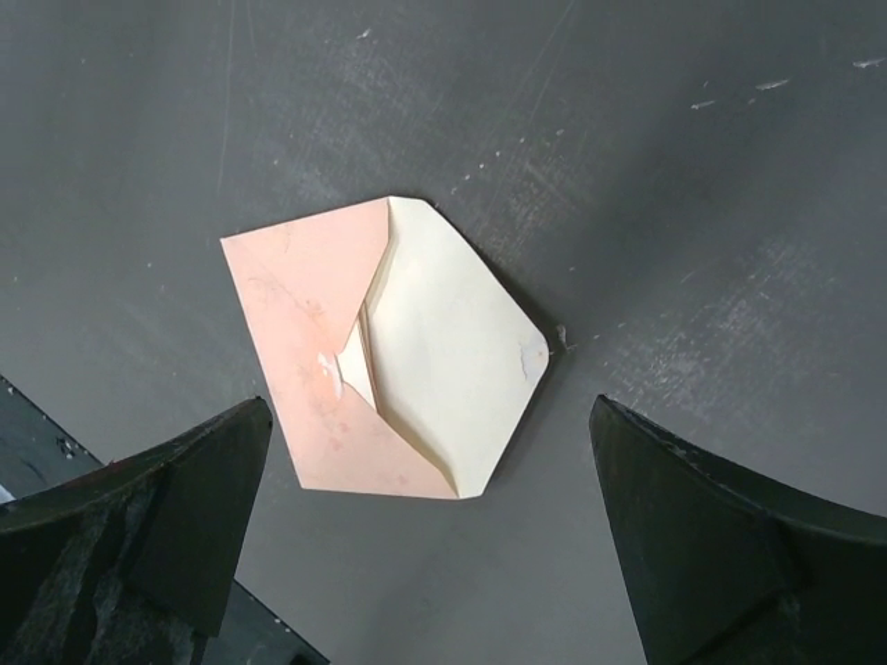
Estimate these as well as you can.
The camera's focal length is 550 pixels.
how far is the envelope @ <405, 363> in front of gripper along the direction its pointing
Estimated 0.090 meters.

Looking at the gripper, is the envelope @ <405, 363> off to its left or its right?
Hmm, left.

